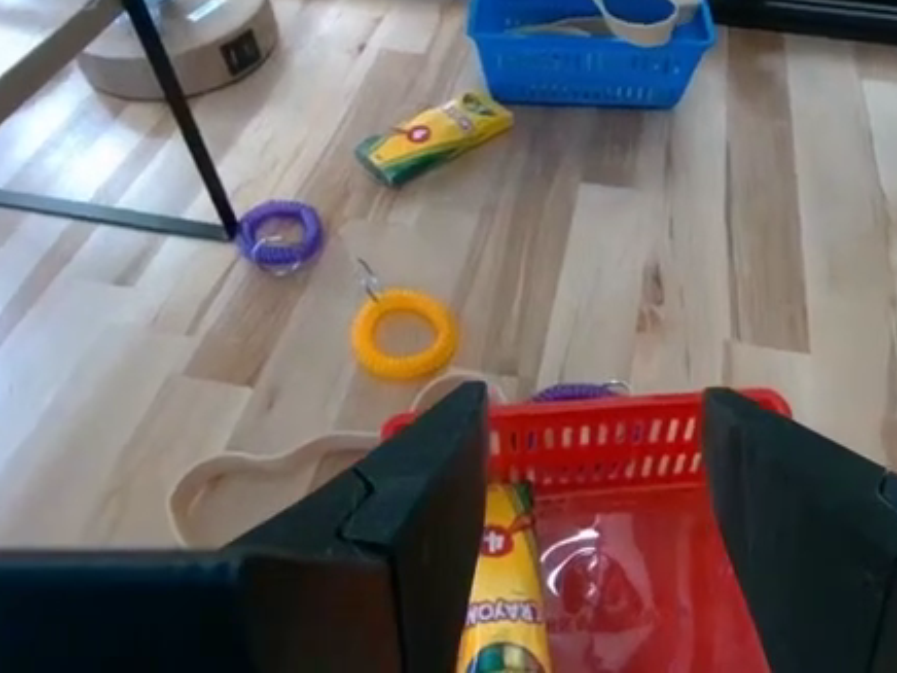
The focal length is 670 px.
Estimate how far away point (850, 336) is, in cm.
34.1
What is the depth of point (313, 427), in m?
0.306
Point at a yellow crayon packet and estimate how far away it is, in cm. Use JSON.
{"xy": [461, 124], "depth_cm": 41.6}
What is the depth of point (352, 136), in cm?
43.2
